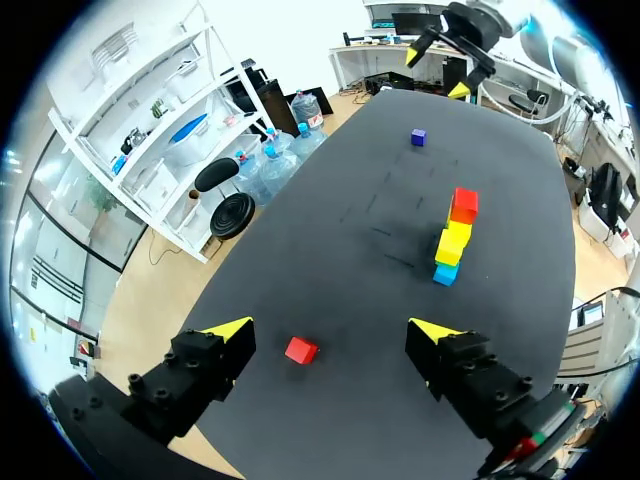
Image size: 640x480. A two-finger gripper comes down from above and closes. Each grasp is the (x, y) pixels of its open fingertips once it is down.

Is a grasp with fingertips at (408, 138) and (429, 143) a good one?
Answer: Yes

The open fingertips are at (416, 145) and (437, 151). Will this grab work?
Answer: No

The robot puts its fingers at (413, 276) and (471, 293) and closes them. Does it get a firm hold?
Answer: No

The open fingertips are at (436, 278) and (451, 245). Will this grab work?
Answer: No

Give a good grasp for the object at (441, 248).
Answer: [[440, 220], [477, 236]]

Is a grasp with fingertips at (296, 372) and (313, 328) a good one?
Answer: Yes

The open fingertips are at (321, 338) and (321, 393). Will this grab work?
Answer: No

